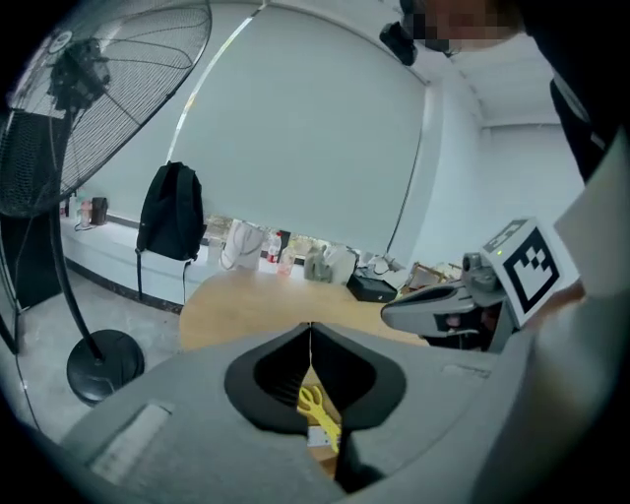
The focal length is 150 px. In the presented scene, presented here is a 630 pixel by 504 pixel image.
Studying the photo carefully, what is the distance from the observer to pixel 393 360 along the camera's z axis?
0.178ft

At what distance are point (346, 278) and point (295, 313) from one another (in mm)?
484

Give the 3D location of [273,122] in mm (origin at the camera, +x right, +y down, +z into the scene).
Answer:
(-246, -784, 740)

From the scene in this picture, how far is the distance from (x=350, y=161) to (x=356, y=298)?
2.991 feet

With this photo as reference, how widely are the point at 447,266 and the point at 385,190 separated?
85.3 cm

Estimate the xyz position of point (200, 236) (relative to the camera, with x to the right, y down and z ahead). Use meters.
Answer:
(-0.598, -0.065, 0.679)

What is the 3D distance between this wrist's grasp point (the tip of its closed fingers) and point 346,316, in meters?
0.497

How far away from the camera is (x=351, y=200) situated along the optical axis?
1049 mm

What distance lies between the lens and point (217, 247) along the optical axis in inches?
28.56

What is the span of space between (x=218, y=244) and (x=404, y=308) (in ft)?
2.797

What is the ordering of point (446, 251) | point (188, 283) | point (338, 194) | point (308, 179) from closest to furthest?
point (188, 283) → point (308, 179) → point (338, 194) → point (446, 251)

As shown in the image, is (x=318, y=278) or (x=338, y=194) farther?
(x=338, y=194)

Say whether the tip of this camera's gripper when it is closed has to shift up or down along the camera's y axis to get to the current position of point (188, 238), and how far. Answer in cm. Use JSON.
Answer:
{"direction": "up", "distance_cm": 10.2}

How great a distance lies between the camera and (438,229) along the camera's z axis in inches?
42.79

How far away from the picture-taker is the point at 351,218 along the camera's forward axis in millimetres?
1089

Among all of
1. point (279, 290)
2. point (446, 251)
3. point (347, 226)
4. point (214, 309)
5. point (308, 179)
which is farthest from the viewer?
point (446, 251)

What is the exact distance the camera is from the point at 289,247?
0.870 m

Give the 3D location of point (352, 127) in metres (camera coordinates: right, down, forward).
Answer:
(0.288, -0.881, 0.880)

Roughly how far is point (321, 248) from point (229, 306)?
28.10 inches

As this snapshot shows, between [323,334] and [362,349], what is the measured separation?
29mm

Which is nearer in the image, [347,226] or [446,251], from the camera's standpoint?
[347,226]

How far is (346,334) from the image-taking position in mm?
86

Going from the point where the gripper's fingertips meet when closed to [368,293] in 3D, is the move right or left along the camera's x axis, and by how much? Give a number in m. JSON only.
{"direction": "right", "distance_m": 0.268}

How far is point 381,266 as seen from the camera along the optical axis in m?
1.151

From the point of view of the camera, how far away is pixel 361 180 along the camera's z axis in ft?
3.365

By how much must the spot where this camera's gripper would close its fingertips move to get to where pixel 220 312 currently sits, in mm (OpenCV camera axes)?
(-271, 129, 257)

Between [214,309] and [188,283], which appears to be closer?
[214,309]
